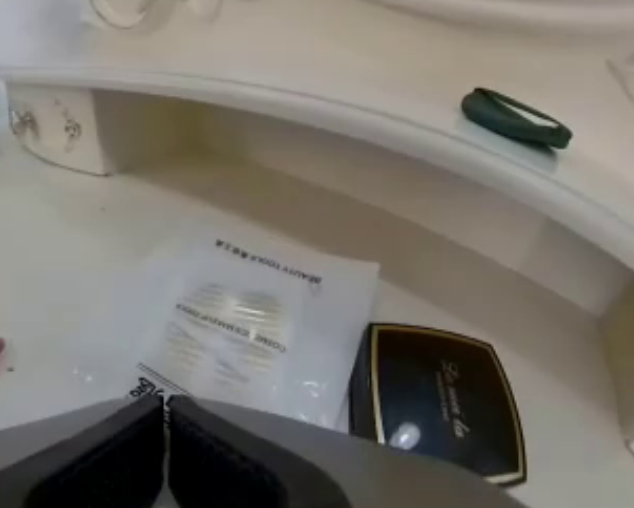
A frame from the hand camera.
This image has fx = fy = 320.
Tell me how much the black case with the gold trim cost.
Can't tell from the photo.
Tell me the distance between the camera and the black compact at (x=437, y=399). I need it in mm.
119 mm.
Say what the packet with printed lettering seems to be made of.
Thin, translucent plastic.
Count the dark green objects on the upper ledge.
There is one dark green object on the upper ledge.
